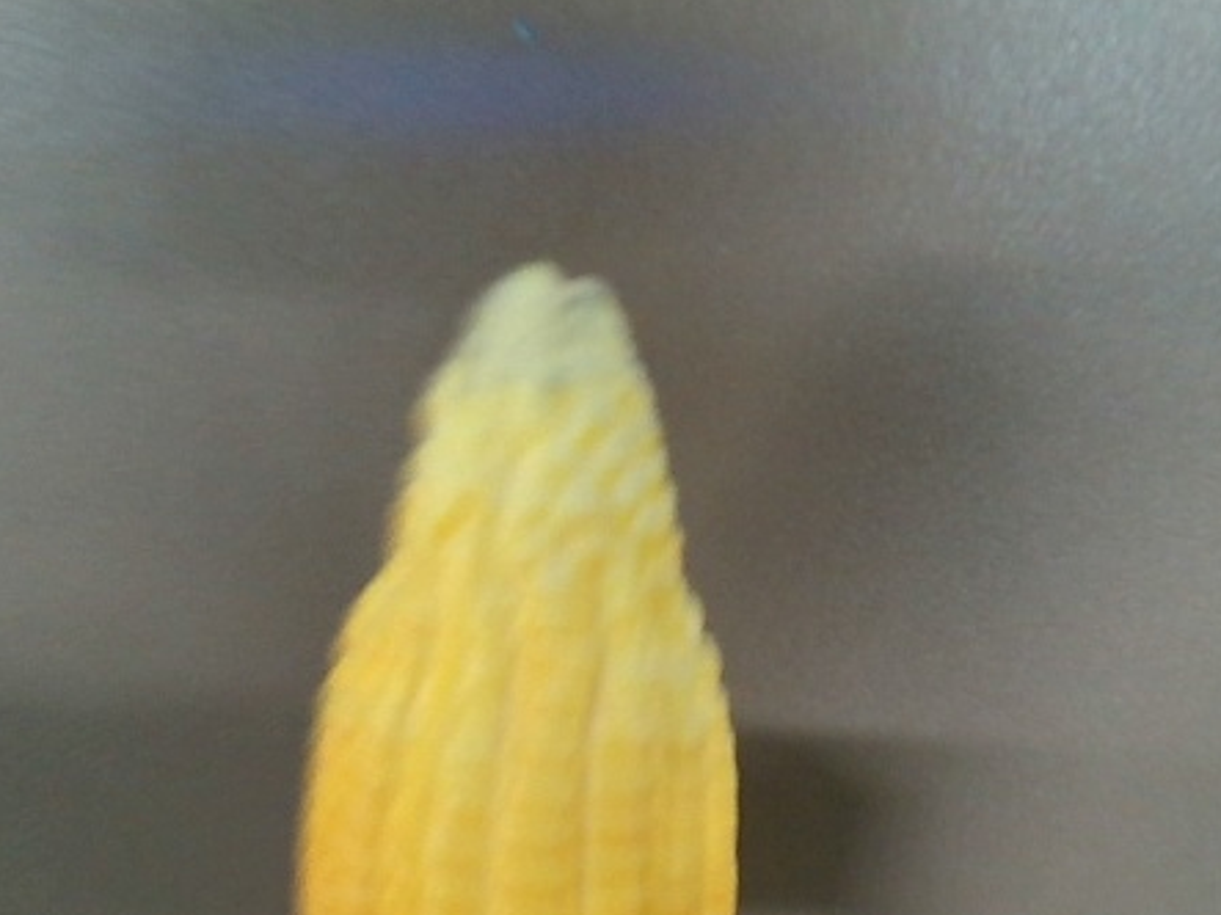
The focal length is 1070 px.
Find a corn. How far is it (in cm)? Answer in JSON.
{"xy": [516, 833], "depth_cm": 10.0}
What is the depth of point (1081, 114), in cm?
11.9
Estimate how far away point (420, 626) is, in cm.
10.8
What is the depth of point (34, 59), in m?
0.13
